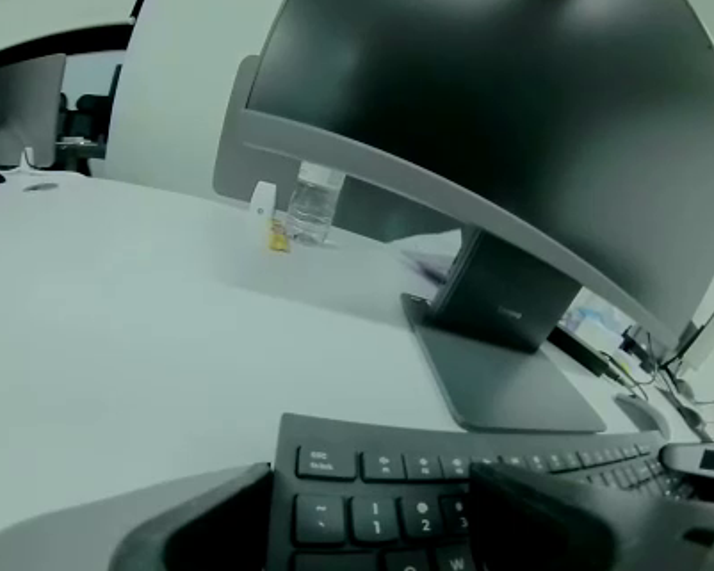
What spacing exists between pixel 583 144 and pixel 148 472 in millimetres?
289

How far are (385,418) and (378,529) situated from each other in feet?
0.26

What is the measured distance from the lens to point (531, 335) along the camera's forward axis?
285mm

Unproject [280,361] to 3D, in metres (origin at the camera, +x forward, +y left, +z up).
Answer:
(0.163, 0.049, -0.047)

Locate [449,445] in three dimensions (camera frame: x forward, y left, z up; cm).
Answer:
(9.9, -4.0, -6.9)

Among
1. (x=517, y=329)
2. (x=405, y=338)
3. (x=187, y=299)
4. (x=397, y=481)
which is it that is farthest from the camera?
(x=517, y=329)

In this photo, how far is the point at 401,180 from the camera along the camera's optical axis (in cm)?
13.7

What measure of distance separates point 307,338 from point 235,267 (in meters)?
0.12

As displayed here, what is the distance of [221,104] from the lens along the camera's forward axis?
53.3 centimetres

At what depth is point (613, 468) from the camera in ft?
0.33

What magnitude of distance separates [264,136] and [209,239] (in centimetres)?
23.0

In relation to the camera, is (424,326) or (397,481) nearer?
(397,481)

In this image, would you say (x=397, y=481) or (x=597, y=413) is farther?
(x=597, y=413)

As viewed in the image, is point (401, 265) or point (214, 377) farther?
point (401, 265)

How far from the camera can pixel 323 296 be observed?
0.26 metres

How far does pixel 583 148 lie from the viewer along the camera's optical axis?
0.14 meters

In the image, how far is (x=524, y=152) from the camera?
0.444ft

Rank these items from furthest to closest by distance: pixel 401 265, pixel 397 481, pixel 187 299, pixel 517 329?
pixel 401 265, pixel 517 329, pixel 187 299, pixel 397 481

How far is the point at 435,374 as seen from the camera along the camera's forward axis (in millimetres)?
193

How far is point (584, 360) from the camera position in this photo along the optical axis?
35.7cm

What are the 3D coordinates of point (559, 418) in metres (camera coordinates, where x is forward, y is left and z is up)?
(0.179, -0.178, -0.112)

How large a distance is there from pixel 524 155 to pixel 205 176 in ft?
2.21

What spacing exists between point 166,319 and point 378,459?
16.5cm
